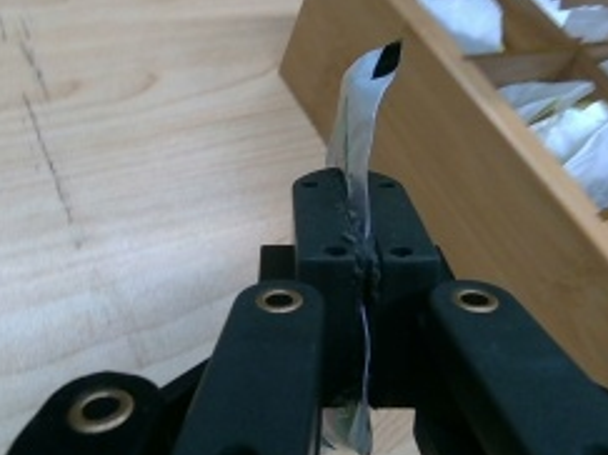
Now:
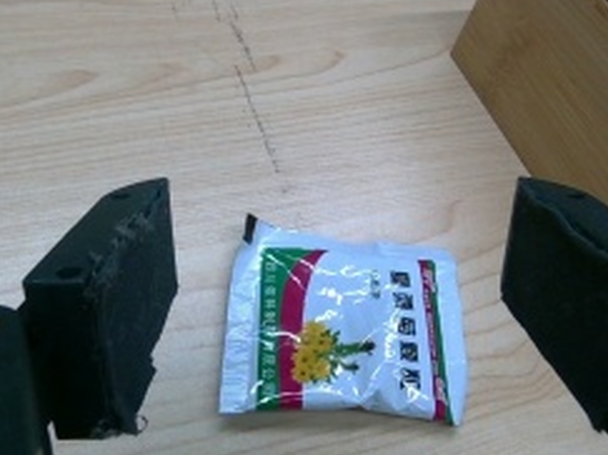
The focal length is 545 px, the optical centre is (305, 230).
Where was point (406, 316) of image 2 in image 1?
hidden
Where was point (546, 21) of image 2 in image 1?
[363, 42]
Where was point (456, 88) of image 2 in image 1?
[285, 110]
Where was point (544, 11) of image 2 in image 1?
[359, 31]
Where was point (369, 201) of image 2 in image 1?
[182, 247]
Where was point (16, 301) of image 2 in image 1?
out of view
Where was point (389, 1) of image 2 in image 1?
[212, 14]
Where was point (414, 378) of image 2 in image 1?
out of view
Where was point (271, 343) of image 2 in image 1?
hidden
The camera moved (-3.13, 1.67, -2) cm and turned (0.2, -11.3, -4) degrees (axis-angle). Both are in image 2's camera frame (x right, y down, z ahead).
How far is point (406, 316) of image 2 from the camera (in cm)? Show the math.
Match in image 1: hidden, so can't triangulate
Estimated depth ≈ 18.2 cm
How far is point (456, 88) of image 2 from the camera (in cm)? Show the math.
Match in image 1: (285, 110)
Lens distortion: small
Corrected for the turn = (285, 110) rotated by (-0.2, 11.3, 4) degrees = (402, 113)
Shift in x = 402 − 456 = -54 px
Pixels from centre = 402 − 305 = 97 px
Depth = (focal length × move right − pixels from centre × move ahead) / shift = (545 × (-3.13) − 97 × (-2)) / (-54) = (-1705.85 − (-194)) / (-54) = -1511.85 / (-54) = 28.0 cm
